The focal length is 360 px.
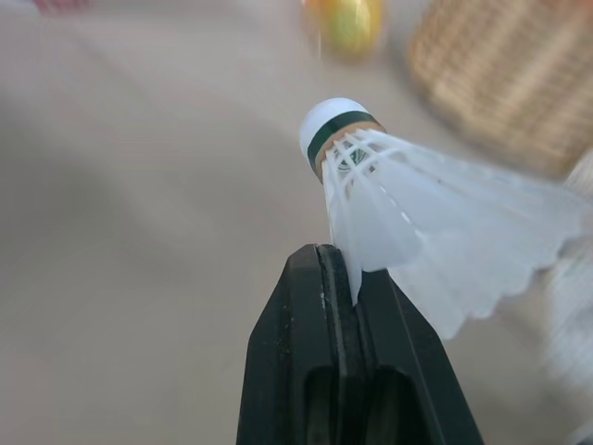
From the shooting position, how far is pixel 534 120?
26.7 centimetres

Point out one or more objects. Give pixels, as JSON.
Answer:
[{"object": "shuttlecock", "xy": [408, 205]}]

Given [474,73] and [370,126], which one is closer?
[370,126]

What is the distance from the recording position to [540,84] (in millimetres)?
253

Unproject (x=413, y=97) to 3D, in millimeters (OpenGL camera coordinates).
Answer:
(102, 112, -320)

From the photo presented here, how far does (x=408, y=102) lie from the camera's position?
32.2 cm

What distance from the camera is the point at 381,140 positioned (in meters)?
0.10

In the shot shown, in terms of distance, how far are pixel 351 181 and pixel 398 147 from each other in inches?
0.72

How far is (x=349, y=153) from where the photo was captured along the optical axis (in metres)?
0.10

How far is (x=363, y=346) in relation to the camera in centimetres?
6.1

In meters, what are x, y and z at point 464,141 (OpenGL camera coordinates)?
(0.137, 0.068, -0.296)

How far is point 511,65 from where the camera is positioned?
256mm

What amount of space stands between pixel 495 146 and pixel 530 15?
9.2 cm

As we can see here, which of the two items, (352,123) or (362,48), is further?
(362,48)

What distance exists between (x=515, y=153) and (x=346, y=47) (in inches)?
6.88

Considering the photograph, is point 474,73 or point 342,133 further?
point 474,73

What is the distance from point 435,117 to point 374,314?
0.928ft

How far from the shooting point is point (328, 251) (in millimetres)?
78
